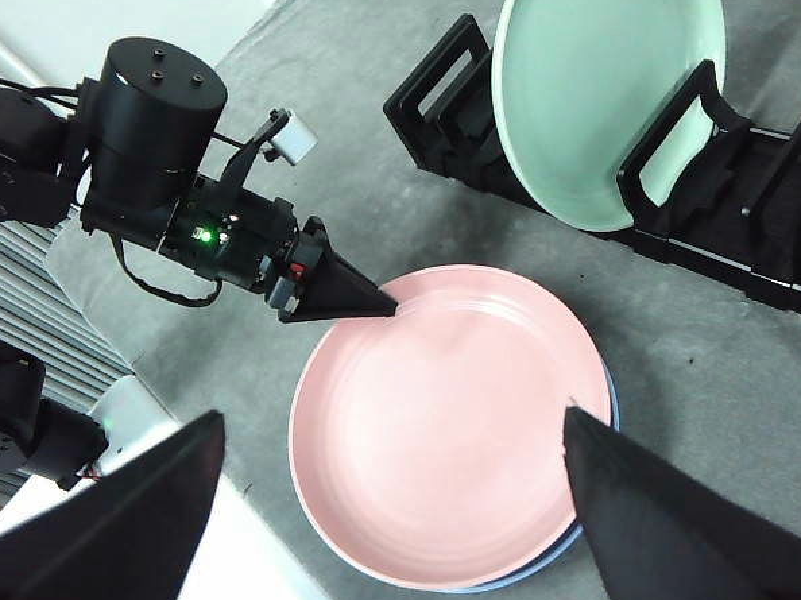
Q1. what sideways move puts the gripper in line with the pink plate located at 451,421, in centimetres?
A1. 4 right

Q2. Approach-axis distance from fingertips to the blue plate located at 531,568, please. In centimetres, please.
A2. 15

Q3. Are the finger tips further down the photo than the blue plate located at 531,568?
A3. no

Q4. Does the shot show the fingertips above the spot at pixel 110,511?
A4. yes

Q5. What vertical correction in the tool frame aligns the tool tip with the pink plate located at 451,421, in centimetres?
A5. 16 down

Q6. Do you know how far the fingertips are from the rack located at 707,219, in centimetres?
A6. 36

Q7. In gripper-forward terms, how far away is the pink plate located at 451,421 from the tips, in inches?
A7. 10

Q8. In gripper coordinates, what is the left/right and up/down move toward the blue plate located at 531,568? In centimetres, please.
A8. 7 right, 19 down

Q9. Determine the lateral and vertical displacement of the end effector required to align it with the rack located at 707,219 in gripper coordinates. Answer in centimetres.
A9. 21 right, 4 down

